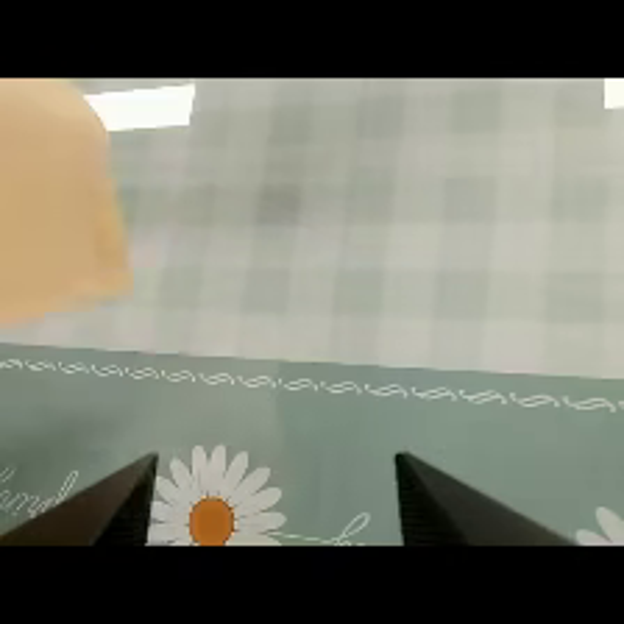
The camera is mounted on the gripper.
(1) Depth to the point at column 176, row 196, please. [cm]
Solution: 59.7
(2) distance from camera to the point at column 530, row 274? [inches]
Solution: 18.9
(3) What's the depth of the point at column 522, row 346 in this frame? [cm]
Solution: 46.7
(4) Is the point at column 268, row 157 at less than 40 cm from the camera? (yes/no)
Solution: No
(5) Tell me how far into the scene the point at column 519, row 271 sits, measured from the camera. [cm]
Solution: 48.3
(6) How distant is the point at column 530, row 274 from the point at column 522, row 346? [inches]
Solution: 2.2
